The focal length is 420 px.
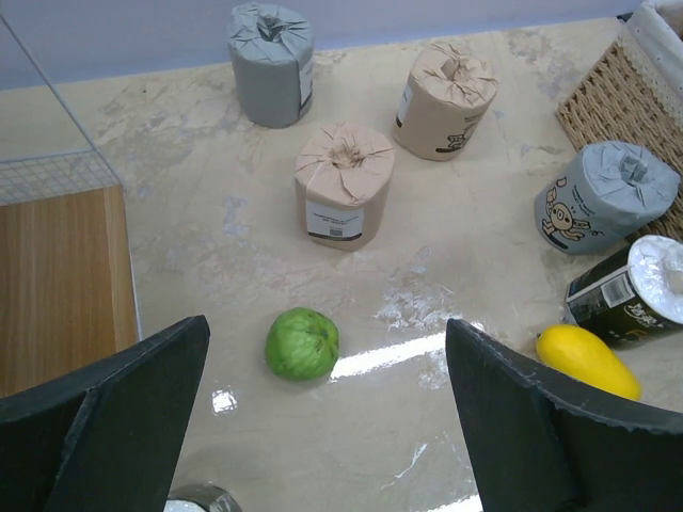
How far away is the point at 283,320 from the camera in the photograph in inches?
15.86

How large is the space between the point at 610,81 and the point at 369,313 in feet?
1.44

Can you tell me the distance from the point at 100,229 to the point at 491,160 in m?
0.51

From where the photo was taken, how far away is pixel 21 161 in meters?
0.52

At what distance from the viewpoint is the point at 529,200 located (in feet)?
1.87

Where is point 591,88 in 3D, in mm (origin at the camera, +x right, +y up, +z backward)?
(336, 237, -568)

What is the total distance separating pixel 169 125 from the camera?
561 millimetres

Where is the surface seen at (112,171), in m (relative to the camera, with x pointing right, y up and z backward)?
(-0.292, 0.109, -0.511)

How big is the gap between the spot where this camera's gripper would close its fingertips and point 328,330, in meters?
0.27

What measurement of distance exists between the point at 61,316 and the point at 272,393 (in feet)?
0.77

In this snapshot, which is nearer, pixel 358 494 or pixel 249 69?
pixel 358 494

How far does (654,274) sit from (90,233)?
60.6cm

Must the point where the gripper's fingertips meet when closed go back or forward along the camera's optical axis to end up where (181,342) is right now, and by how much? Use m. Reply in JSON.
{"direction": "back", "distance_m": 0.023}

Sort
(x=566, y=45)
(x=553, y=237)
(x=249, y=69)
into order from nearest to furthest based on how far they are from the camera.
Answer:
(x=249, y=69) < (x=553, y=237) < (x=566, y=45)

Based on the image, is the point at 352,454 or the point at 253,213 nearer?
the point at 352,454

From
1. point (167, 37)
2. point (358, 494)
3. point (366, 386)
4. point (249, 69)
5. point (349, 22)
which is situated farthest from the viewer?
point (349, 22)

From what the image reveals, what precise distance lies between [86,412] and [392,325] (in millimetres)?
412

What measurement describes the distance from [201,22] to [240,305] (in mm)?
403

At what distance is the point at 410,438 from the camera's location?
428 millimetres

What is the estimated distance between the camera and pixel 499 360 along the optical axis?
0.10m

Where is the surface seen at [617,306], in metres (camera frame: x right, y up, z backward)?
(0.283, -0.050, -0.432)

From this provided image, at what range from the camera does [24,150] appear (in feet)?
1.72

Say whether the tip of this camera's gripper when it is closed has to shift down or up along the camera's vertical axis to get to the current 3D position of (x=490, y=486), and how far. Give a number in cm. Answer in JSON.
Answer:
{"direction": "down", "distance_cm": 3.3}

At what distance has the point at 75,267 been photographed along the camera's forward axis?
45.3 centimetres

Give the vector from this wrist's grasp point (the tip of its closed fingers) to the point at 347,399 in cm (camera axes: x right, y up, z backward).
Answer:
(0.7, -12.3, -28.9)

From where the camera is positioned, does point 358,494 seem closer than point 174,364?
No

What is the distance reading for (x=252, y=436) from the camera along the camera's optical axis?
1.358ft
